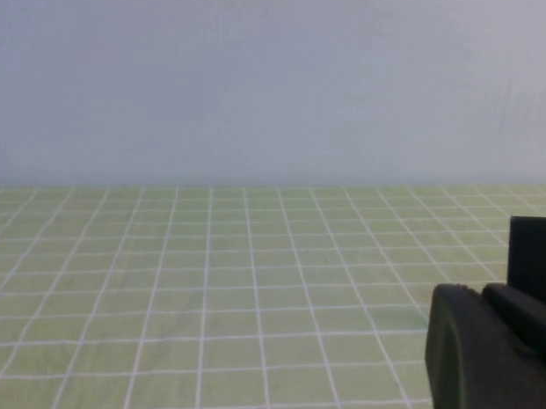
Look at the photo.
Out of the spot at (137,169) and the spot at (81,301), which is closer in? -> the spot at (81,301)
At which pixel can you see the pale wall, and how far away, in cm? If something is missing from the image, reply "none". -> (273,82), 73.4 cm
what depth is the spot at (525,32) at -> about 73.5 cm
